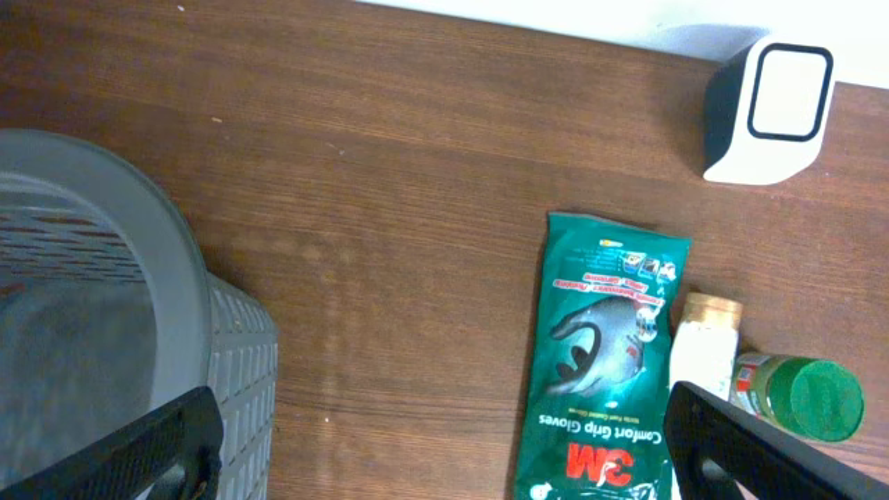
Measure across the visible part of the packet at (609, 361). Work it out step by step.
Real span ≈ 12.5 cm
Edge pixels: (534, 355), (667, 366)
Apparent span = sqrt((667 - 534)^2 + (366 - 355)^2) = 133 px
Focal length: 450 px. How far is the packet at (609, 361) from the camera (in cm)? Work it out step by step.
Distance = focal length * real span / apparent span = 450 * 12.5 / 133 = 42.3 cm
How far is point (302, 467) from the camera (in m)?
0.404
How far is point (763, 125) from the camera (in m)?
0.420
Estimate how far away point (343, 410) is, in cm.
41.5
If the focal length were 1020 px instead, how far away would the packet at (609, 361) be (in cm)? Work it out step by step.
Distance = focal length * real span / apparent span = 1020 * 12.5 / 133 = 95.9 cm
